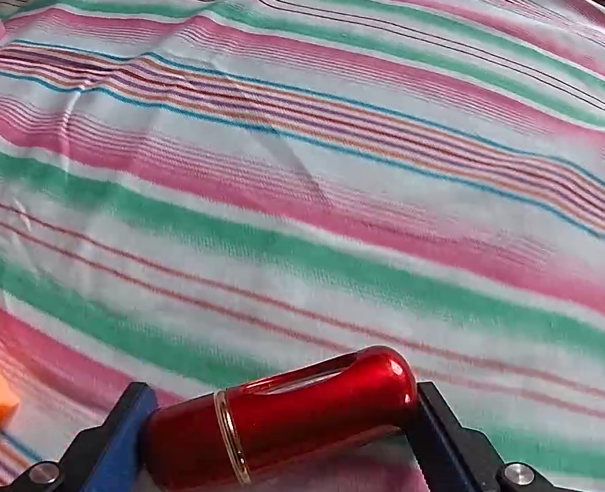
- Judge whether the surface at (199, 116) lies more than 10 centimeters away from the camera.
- Yes
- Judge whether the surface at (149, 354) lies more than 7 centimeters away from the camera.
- Yes
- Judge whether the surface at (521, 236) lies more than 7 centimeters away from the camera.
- Yes
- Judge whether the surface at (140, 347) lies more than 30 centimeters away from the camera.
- No
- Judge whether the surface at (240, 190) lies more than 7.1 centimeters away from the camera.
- Yes
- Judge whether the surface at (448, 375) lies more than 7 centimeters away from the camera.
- Yes
